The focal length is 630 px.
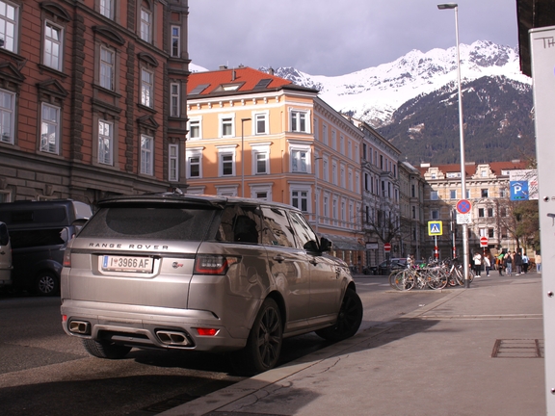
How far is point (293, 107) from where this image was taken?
2313 inches

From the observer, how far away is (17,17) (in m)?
26.1

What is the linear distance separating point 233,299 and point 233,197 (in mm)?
1177

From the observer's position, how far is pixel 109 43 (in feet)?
105

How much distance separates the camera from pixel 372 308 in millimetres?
15262

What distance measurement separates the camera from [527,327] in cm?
971

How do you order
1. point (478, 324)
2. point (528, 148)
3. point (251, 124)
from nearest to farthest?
point (478, 324), point (528, 148), point (251, 124)

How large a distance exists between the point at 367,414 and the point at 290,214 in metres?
3.61

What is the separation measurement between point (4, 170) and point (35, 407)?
22001 millimetres

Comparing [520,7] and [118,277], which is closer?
[118,277]

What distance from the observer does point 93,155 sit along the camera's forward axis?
99.7 ft

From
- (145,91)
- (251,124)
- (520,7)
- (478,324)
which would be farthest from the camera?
(251,124)

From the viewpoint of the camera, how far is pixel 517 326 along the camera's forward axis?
32.5 ft

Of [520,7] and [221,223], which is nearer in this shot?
[221,223]

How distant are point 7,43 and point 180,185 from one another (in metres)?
14.9

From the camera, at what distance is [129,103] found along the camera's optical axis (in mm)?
33606

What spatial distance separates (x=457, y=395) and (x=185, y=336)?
2395mm

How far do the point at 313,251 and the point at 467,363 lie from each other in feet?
7.60

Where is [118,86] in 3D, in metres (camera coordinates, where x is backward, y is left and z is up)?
(-32.70, 8.28, 6.37)

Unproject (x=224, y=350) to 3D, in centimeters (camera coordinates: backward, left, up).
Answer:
(-579, 49, -132)

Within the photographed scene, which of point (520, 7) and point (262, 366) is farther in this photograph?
point (520, 7)

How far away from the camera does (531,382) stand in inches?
219

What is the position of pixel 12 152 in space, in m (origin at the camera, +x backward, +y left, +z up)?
(-25.14, 10.66, 2.23)
